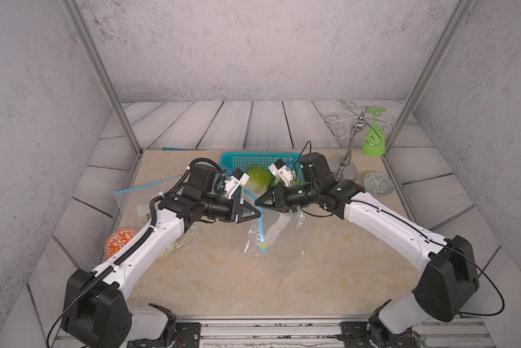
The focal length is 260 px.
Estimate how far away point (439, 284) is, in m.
0.423
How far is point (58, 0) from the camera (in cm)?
77.2
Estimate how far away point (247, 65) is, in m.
0.970
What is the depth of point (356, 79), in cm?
101.0
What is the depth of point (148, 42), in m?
0.902
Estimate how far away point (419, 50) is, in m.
0.925
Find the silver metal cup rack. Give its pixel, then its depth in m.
(353, 116), 0.931 m
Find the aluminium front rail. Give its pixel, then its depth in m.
(238, 335), 0.760 m
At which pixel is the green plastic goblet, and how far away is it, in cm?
(374, 141), 86.7 cm
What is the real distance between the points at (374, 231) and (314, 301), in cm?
40.4
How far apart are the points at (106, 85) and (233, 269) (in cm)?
81.6
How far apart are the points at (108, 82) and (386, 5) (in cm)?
99.1
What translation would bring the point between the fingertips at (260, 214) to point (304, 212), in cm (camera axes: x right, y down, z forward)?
11.1, -1.5, -5.0
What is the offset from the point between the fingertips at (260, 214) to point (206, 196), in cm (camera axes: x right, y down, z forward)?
-13.8, -5.7, -6.5
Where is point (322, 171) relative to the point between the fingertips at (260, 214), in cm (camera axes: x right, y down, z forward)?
14.3, -12.2, -10.4
